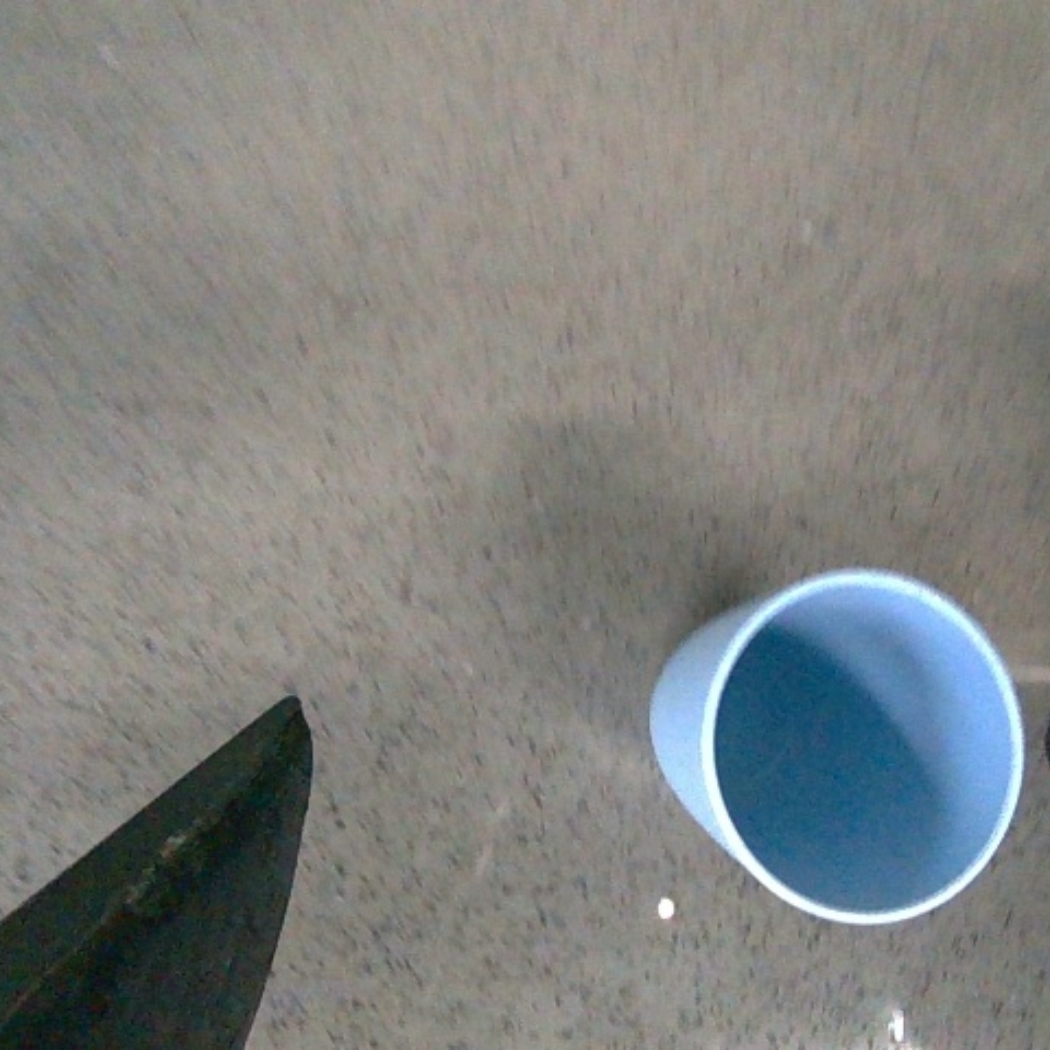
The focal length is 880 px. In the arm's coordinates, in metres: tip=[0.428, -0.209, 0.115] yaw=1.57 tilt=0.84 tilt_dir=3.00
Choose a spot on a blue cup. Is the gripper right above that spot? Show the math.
Blue cup: pixel (906, 771)
Going straight down, the gripper lands at: (513, 776)
Error right in the picture ≈ 0.090 m
Error up in the picture ≈ 0.000 m
Picture right, in the arm's axes = (cos(yaw), sin(yaw)) = (cos(1.57), sin(1.57)) = (0.001, 1.000)
Picture up, in the arm's axes = (-sin(yaw), cos(yaw)) = (-1.000, 0.001)
Move = error right × picture right + error up × picture up = 0.090 × (0.001, 1.000) + 0.000 × (-1.000, 0.001) = (0.000, 0.090) m
Target = tip + move = (0.428, -0.209) + (0.000, 0.090) = (0.428, -0.119) m
Length of the move = √(0.000² + 0.090²) = 0.090 m
Lined up (within 0.02 m)? 0.090 ≥ 0.02, so no
